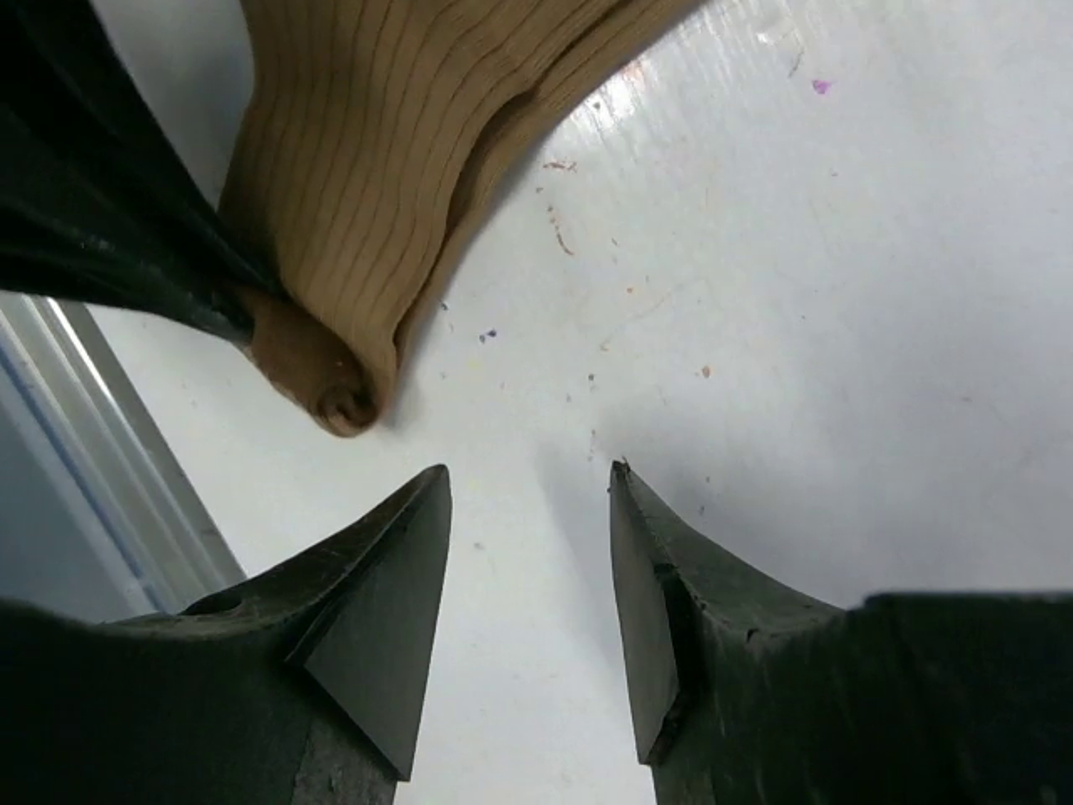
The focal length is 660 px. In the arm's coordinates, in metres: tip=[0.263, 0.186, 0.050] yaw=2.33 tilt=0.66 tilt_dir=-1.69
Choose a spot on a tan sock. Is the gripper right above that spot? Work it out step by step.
Tan sock: at (393, 109)
Where the gripper would land: (598, 416)
Gap right in the picture ≈ -0.053 m
Gap up in the picture ≈ 0.078 m
Picture right, in the arm's axes = (cos(yaw), sin(yaw)) = (cos(2.33), sin(2.33)) = (-0.688, 0.725)
Picture up, in the arm's axes = (-sin(yaw), cos(yaw)) = (-0.725, -0.688)
Move = gap right × picture right + gap up × picture up = -0.053 × (-0.688, 0.725) + 0.078 × (-0.725, -0.688) = (-0.020, -0.092) m
New position = tip + move = (0.263, 0.186) + (-0.020, -0.092) = (0.243, 0.094) m
Distance to move = √((-0.020)² + (-0.092)²) = 0.094 m
Lined up (within 0.02 m)? 0.094 ≥ 0.02, so no
